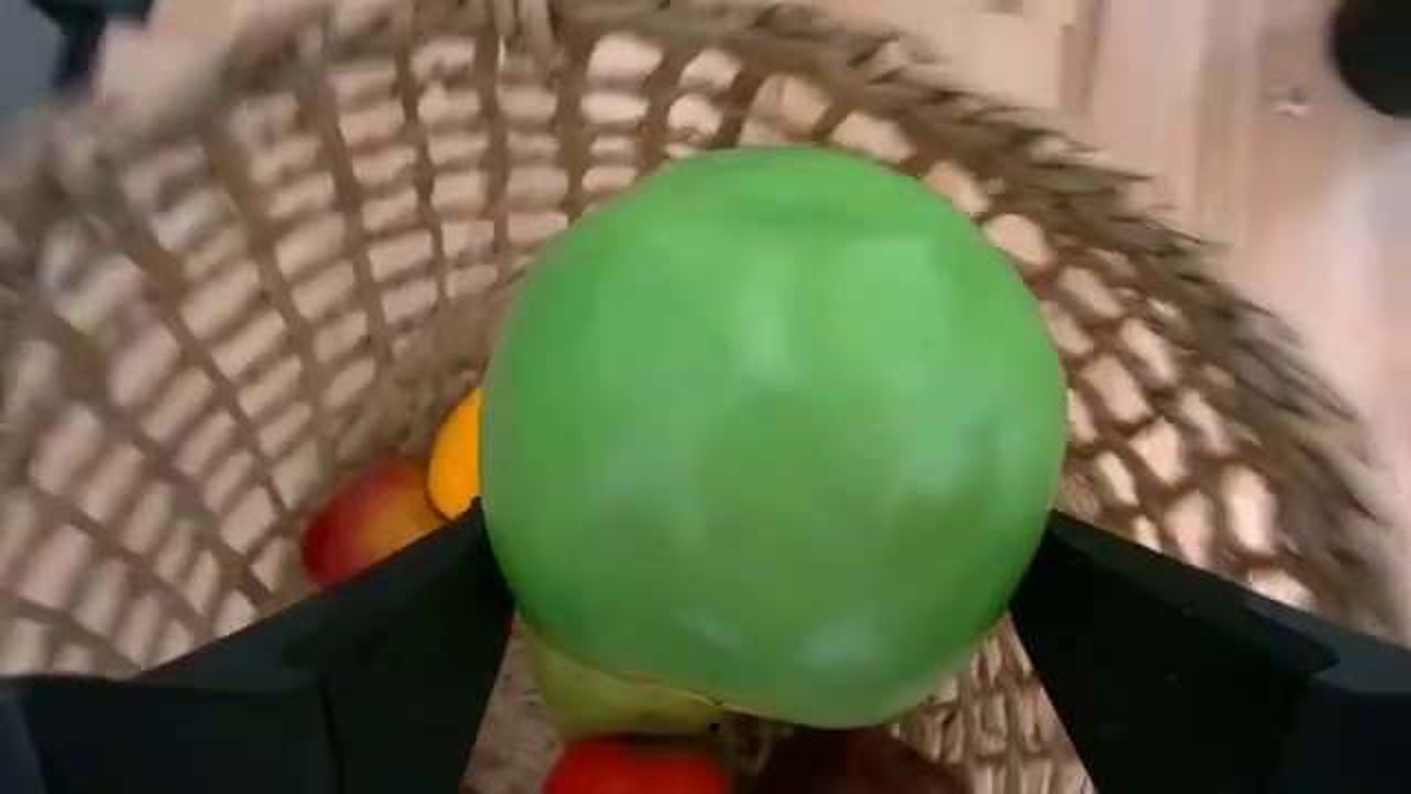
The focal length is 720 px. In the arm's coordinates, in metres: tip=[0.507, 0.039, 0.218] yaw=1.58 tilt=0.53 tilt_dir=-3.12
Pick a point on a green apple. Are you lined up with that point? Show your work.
Green apple: at (770, 431)
Spot straight below the gripper: (767, 520)
Error right in the picture ≈ -0.003 m
Error up in the picture ≈ 0.009 m
Picture right, in the arm's axes = (cos(yaw), sin(yaw)) = (cos(1.58), sin(1.58)) = (-0.009, 1.000)
Picture up, in the arm's axes = (-sin(yaw), cos(yaw)) = (-1.000, -0.009)
Move = error right × picture right + error up × picture up = -0.003 × (-0.009, 1.000) + 0.009 × (-1.000, -0.009) = (-0.009, -0.003) m
New position = tip + move = (0.507, 0.039) + (-0.009, -0.003) = (0.498, 0.036) m
Length of the move = √((-0.009)² + (-0.003)²) = 0.009 m
Lined up (within 0.02 m)? 0.009 < 0.02, so yes
